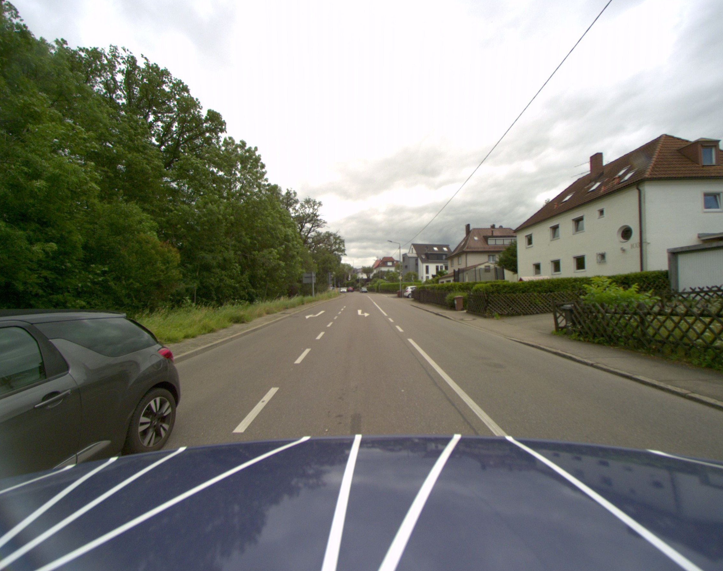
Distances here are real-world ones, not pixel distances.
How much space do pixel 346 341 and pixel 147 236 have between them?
1159 cm

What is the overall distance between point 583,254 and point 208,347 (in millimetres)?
24341

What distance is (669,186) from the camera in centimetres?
1653

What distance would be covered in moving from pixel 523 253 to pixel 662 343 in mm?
25292

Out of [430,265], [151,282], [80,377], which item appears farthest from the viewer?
[430,265]

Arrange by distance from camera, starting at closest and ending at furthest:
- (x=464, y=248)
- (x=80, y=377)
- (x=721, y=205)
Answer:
1. (x=80, y=377)
2. (x=721, y=205)
3. (x=464, y=248)

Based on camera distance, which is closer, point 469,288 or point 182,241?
point 469,288

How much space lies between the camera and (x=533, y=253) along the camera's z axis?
27.3 meters

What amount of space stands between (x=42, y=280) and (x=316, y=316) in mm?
11316

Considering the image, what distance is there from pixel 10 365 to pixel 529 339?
10.6 metres

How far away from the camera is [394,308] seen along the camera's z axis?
2182 centimetres

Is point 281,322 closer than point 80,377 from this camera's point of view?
No

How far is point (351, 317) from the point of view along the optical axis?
1626cm

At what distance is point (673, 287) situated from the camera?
13778 mm

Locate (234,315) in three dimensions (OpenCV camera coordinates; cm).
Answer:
(-574, 135, 1310)

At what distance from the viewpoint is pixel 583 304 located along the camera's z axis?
8.84 metres

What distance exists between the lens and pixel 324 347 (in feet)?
27.6

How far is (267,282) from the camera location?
104 ft

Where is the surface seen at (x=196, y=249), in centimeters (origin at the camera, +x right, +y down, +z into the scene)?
(-1201, -259, 2119)

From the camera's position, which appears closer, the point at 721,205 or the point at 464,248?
the point at 721,205

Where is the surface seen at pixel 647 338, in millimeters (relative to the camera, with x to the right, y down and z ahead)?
(5840, 1083, 6023)

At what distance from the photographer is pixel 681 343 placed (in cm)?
549

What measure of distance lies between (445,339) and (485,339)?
1.28 m
